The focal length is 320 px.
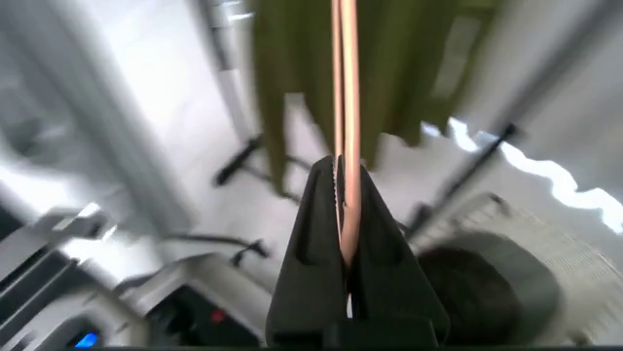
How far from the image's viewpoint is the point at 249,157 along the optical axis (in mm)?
1375

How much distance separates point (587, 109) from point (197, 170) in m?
1.445

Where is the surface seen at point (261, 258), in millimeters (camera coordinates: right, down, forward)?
(-182, 312, 1178)

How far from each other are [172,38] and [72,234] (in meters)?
1.112

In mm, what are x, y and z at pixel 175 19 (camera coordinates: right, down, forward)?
(-758, -885, 1759)

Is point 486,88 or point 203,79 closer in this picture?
point 486,88

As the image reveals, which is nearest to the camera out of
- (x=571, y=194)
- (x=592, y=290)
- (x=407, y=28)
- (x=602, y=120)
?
(x=407, y=28)

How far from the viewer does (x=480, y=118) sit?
1304 mm

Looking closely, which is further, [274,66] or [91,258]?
[91,258]

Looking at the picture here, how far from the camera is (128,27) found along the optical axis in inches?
67.67

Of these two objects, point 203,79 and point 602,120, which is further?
point 203,79

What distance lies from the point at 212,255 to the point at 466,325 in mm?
851

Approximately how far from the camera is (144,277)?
2.978 feet

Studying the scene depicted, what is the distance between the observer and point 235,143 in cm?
140.8

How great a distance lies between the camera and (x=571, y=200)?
1.295 metres

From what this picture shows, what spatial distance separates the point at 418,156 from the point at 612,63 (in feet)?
2.191

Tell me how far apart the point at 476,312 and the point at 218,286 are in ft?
2.815

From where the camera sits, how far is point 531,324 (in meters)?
0.902

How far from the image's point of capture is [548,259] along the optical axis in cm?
82.6

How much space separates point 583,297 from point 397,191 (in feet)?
2.174

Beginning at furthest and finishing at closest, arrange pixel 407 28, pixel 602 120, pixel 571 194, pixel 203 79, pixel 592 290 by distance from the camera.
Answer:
pixel 203 79 > pixel 571 194 > pixel 602 120 > pixel 592 290 > pixel 407 28

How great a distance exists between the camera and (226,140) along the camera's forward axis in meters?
1.411

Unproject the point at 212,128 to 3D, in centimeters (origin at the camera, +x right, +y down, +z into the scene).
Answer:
(-44.6, -21.8, 144.2)
